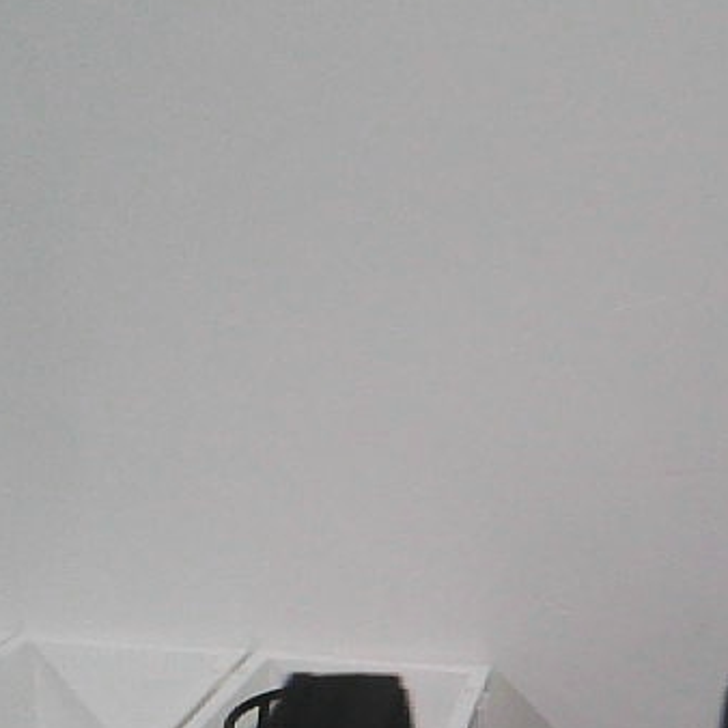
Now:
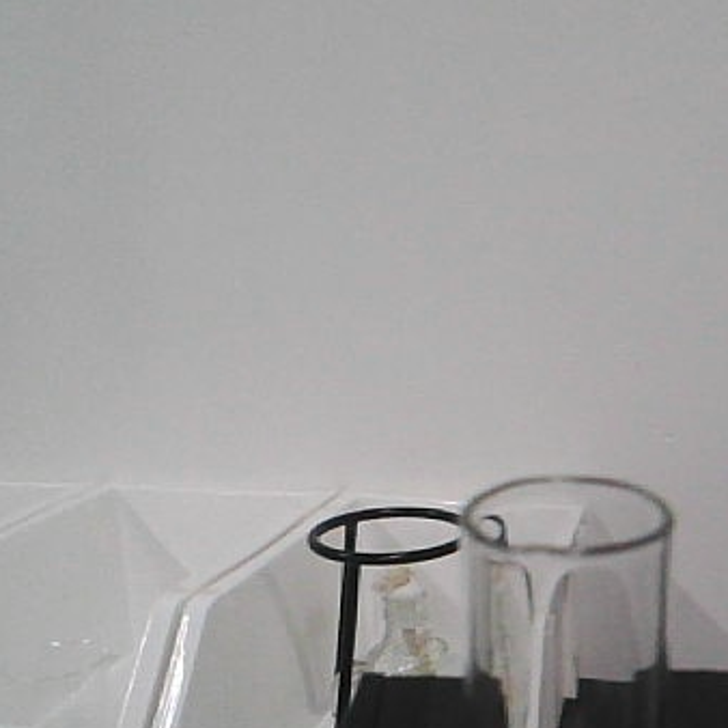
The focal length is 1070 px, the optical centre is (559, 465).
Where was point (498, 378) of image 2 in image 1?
[408, 553]
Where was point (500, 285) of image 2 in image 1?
[413, 471]
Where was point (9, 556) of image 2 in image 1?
out of view
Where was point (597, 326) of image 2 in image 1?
[501, 512]
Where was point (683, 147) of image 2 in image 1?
[582, 362]
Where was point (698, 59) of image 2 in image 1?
[597, 289]
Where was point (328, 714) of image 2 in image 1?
out of view
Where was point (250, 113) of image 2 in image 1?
[182, 305]
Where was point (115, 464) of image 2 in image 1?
[32, 616]
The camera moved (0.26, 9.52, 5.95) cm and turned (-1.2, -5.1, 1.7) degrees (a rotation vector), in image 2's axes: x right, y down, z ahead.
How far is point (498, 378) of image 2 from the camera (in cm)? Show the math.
Same point in image 1: (408, 553)
Lens distortion: small
Corrected for the turn = (408, 553) rotated by (1.2, 5.1, -1.7) degrees = (507, 533)
Disparity in y = 533 − 378 = 155 px
Pixels from centre = 533 − 465 = 68 px
Depth = (focal length × move down − pixels from centre × move ahead) / disparity = (1070 × 9.52 − 68 × 5.95) / 155 = (10186.4 − 404.6) / 155 = 9781.8 / 155 = 63.1 cm
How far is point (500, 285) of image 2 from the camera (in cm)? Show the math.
Same point in image 1: (413, 471)
Lens distortion: small
Corrected for the turn = (413, 471) rotated by (1.2, 5.1, -1.7) degrees = (509, 452)
Disparity in y = 452 − 285 = 167 px
Pixels from centre = 452 − 465 = -13 px
Depth = (focal length × move down − pixels from centre × move ahead) / disparity = (1070 × 9.52 − (-13) × 5.95) / 167 = (10186.4 − (-77.35)) / 167 = 10263.75 / 167 = 61.5 cm
